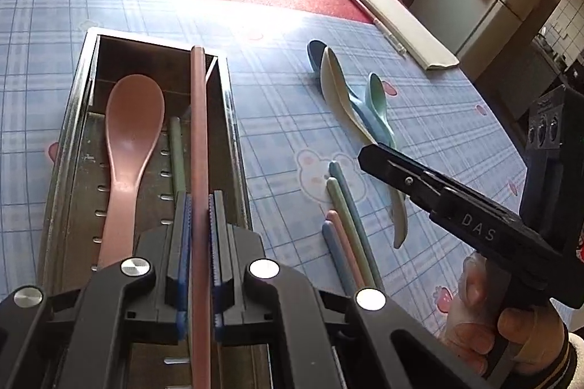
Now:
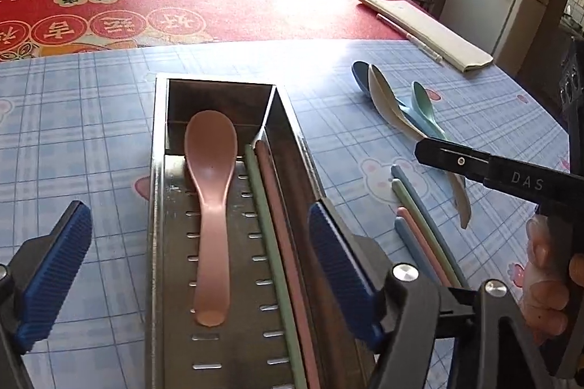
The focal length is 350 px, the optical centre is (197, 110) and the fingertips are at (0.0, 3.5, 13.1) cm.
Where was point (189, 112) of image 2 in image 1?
[119, 73]
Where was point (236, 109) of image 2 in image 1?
[172, 73]
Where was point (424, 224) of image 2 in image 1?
[354, 231]
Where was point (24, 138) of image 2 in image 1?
out of view
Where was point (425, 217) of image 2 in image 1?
[356, 224]
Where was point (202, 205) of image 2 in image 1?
[113, 181]
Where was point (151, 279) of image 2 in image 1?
[44, 259]
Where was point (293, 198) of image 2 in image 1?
[215, 187]
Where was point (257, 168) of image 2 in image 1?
[181, 145]
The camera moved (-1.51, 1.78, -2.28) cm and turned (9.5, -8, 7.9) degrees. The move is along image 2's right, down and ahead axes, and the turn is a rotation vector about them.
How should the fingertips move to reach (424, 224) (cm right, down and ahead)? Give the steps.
Same point in image 1: (354, 231)
Lens distortion: too large to triangulate
Estimated depth ≈ 20.6 cm
Right of the camera ≈ 16.6 cm
Down from the camera ≈ 8.3 cm
From the fingertips = (right, down, depth) - fingertips = (16.6, 8.3, 20.6) - (0.0, 3.5, 13.1) = (16.6, 4.8, 7.5) cm
Is that point where the fingertips would close? no
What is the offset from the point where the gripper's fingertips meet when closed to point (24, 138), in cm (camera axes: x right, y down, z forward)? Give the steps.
Same point in image 1: out of view, so can't triangulate
Estimated depth ≈ 24.4 cm
Right of the camera ≈ -13.3 cm
Down from the camera ≈ 2.1 cm
From the fingertips = (right, down, depth) - fingertips = (-13.3, 2.1, 24.4) - (0.0, 3.5, 13.1) = (-13.3, -1.4, 11.3) cm
Is that point where the fingertips would close? no
